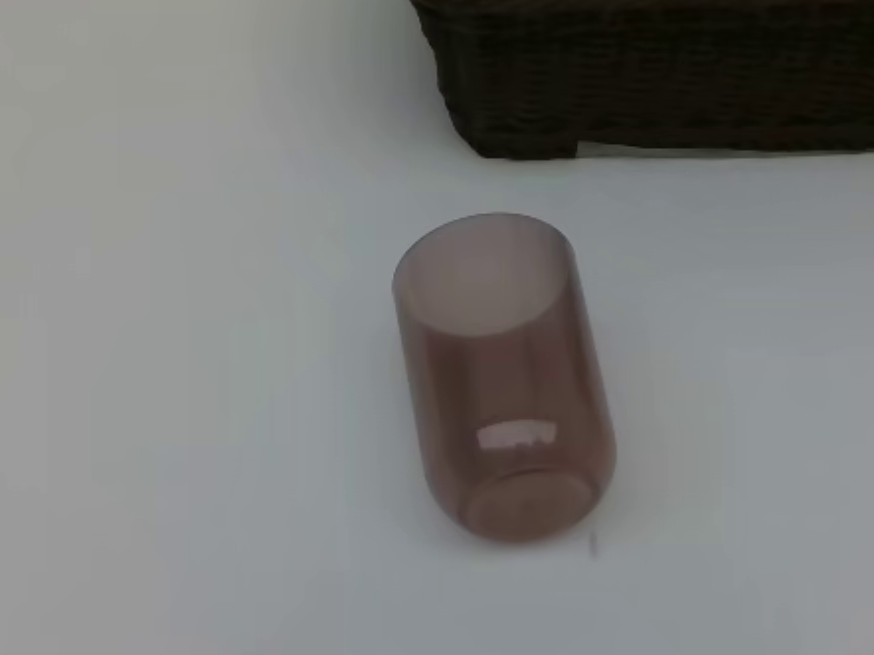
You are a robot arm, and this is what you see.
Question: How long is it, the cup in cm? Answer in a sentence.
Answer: I'd put the cup at 11.9 cm.

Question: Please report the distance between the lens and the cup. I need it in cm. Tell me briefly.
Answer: Roughly 39.7 cm.

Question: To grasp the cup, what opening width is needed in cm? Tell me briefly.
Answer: About 6.6 cm across.

